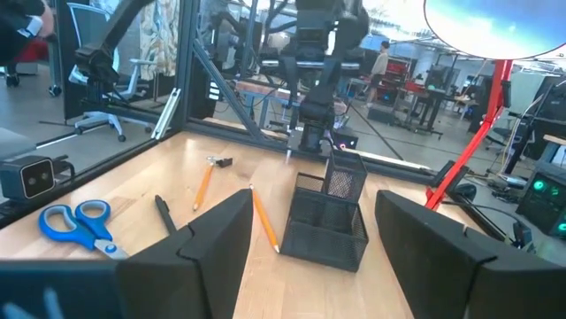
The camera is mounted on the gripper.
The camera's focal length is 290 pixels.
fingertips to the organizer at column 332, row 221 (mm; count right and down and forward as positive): (74, 214, 320)
